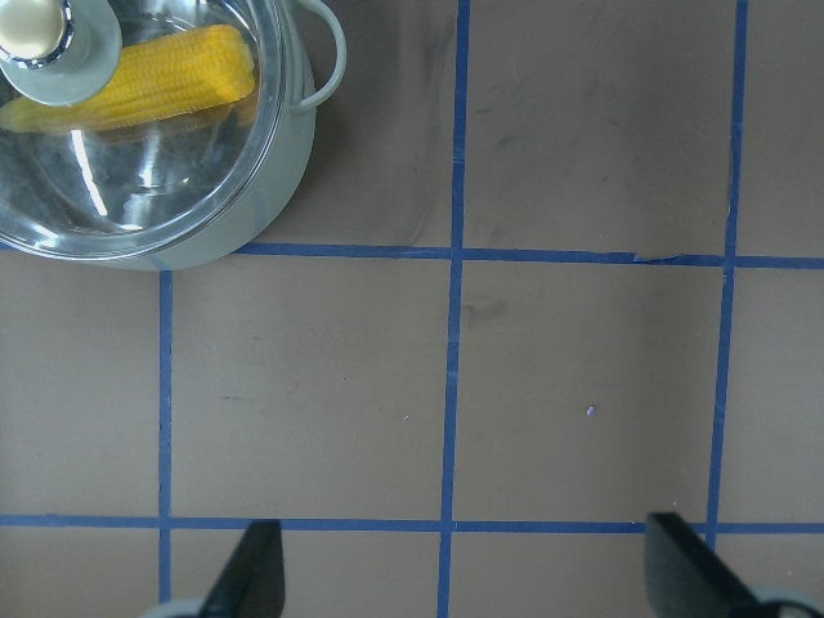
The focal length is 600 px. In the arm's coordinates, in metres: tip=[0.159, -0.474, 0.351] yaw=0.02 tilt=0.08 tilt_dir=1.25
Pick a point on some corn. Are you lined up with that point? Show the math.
Corn: at (196, 70)
Going straight down, the gripper lands at: (420, 369)
Gap right in the image: about -0.148 m
Gap up in the image: about 0.217 m
Image right, in the arm's axes = (cos(yaw), sin(yaw)) = (cos(0.02), sin(0.02)) = (1.000, 0.020)
Image up, in the arm's axes = (-sin(yaw), cos(yaw)) = (-0.020, 1.000)
Move = gap right * image right + gap up * image up = -0.148 * (1.000, 0.020) + 0.217 * (-0.020, 1.000) = (-0.152, 0.214) m
Target = tip + move = (0.159, -0.474) + (-0.152, 0.214) = (0.007, -0.260) m
Length of the move = sqrt((-0.152)^2 + 0.214^2) = 0.262 m
Lined up (within 0.02 m)? 0.262 >= 0.02, so no
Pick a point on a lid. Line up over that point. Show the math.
Lid: at (86, 193)
Going straight down, the gripper lands at: (420, 369)
Gap right in the image: about -0.239 m
Gap up in the image: about 0.142 m
Image right, in the arm's axes = (cos(yaw), sin(yaw)) = (cos(0.02), sin(0.02)) = (1.000, 0.020)
Image up, in the arm's axes = (-sin(yaw), cos(yaw)) = (-0.020, 1.000)
Move = gap right * image right + gap up * image up = -0.239 * (1.000, 0.020) + 0.142 * (-0.020, 1.000) = (-0.242, 0.137) m
Target = tip + move = (0.159, -0.474) + (-0.242, 0.137) = (-0.083, -0.337) m
Length of the move = sqrt((-0.242)^2 + 0.137^2) = 0.278 m
Lined up already (within 0.02 m)? 0.278 >= 0.02, so no
